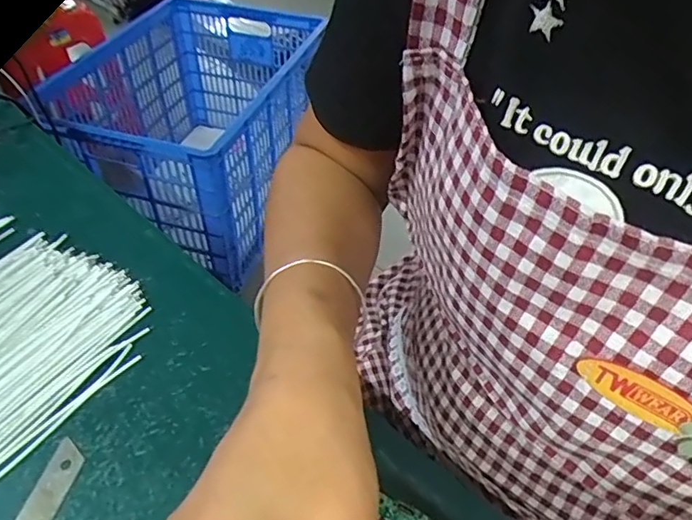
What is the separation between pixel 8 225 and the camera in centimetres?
40.1

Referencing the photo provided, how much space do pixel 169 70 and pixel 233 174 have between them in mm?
680

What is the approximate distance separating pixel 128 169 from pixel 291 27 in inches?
25.68

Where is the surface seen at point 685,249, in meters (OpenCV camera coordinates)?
(0.107, -0.003, 0.171)

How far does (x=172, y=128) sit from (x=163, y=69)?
0.556ft

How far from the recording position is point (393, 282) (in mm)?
508

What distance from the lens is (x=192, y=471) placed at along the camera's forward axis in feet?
0.928

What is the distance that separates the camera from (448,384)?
335mm

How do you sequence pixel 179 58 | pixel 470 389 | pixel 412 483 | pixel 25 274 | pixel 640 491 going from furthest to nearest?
1. pixel 179 58
2. pixel 25 274
3. pixel 470 389
4. pixel 412 483
5. pixel 640 491

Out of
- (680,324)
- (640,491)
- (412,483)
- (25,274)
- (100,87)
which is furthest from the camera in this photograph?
(100,87)

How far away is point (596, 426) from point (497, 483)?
11.6 cm

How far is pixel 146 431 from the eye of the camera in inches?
11.65

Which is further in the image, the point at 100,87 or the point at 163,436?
the point at 100,87

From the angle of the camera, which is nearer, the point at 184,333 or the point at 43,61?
the point at 184,333

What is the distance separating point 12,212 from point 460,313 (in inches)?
13.71

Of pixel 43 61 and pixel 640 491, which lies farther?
pixel 43 61

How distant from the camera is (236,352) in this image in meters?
0.328

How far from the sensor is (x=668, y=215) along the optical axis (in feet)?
0.622

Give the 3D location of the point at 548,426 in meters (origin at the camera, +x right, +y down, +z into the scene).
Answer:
(0.091, 0.075, 0.244)

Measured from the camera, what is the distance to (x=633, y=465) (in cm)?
22.5

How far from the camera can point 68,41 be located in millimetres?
1343

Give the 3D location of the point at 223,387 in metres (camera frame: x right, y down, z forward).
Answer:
(-0.071, 0.074, 0.312)

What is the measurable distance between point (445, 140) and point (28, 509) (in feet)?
0.886
